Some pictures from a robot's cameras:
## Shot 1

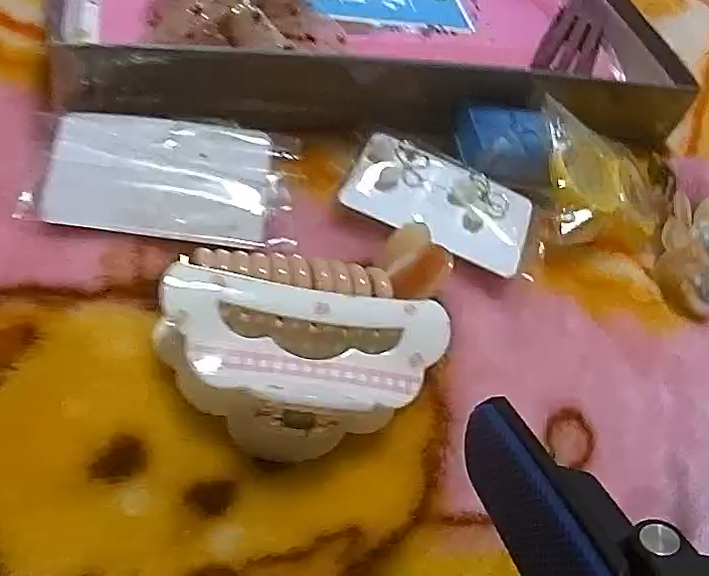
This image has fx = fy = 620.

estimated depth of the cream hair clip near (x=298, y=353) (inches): 6
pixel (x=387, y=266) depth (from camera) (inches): 7
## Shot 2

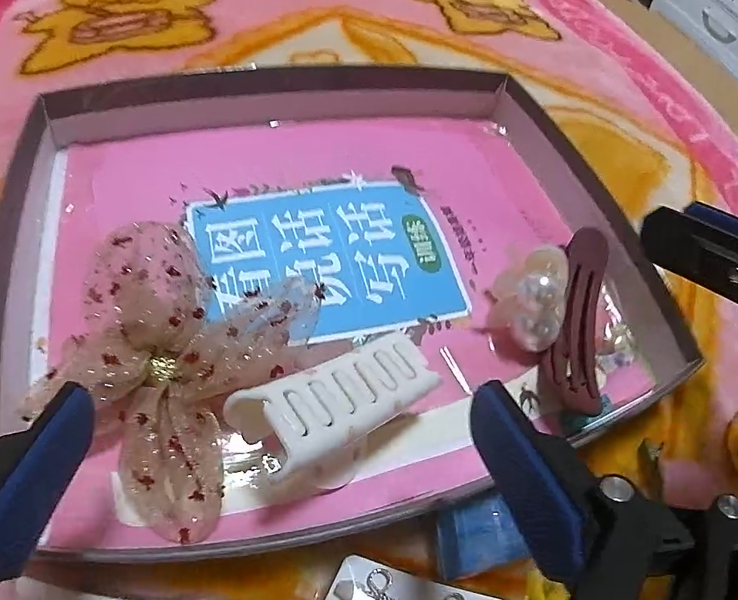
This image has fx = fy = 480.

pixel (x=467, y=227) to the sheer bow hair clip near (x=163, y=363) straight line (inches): 7
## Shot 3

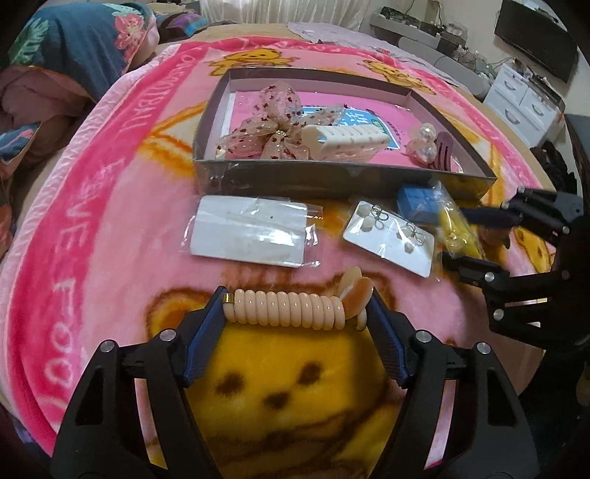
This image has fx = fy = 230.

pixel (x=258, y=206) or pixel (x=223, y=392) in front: pixel (x=223, y=392)
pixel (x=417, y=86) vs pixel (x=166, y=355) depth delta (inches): 15
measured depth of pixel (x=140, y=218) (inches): 6
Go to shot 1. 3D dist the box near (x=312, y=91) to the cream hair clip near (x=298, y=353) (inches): 4
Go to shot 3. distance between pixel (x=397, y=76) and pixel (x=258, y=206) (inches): 23
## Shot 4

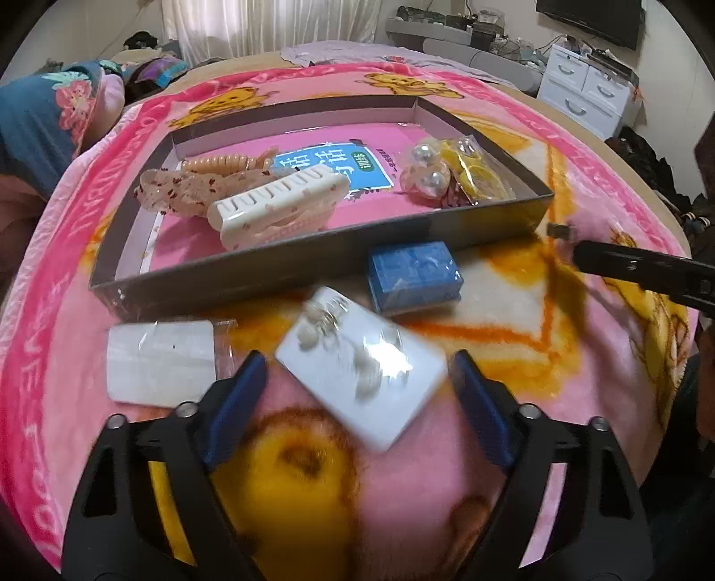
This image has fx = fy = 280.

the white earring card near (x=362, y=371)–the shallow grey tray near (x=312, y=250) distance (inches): 2
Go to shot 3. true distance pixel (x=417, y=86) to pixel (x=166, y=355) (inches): 27
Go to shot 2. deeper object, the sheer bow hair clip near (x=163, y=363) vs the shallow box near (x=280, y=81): shallow box
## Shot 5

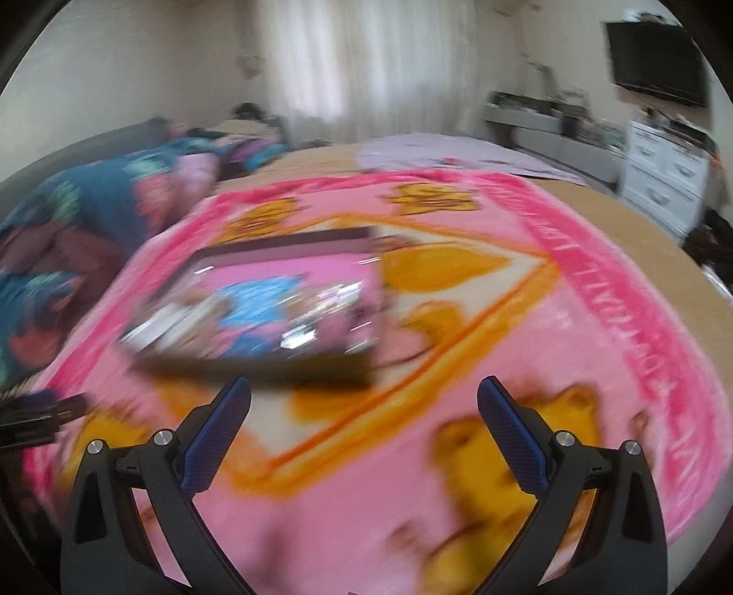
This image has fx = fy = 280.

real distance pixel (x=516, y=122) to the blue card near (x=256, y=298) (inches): 99
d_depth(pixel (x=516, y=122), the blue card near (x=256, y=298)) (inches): 57
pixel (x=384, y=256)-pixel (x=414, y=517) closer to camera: pixel (x=414, y=517)
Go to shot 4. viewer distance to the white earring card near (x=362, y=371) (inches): 4
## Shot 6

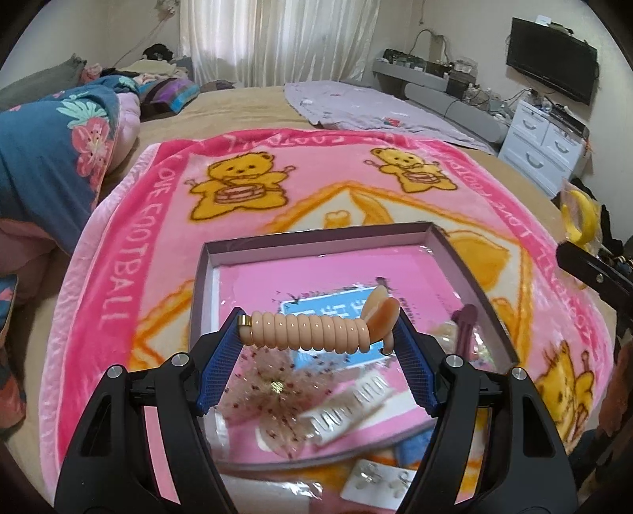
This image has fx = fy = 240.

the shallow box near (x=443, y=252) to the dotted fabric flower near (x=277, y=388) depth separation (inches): 5
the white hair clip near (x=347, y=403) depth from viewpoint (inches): 6
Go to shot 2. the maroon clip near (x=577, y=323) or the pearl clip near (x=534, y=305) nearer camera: pearl clip
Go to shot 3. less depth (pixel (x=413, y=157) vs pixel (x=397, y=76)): pixel (x=413, y=157)
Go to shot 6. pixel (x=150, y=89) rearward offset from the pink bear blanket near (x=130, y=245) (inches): 18
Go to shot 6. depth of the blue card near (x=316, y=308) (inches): 10
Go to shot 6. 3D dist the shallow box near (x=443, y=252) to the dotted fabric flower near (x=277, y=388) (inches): 10
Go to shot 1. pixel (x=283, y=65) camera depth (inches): 8
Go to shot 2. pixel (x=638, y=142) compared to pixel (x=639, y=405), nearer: pixel (x=639, y=405)
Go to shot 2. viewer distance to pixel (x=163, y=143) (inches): 9
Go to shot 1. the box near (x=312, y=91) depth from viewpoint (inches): 8
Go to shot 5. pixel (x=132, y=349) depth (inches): 9
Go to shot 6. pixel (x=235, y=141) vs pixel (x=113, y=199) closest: pixel (x=113, y=199)
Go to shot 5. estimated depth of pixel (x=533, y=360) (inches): 8
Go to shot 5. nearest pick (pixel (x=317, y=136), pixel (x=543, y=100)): pixel (x=543, y=100)
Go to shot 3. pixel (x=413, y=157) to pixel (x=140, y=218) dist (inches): 11
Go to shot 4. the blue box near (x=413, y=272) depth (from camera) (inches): 5
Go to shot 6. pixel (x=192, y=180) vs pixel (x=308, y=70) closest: pixel (x=192, y=180)
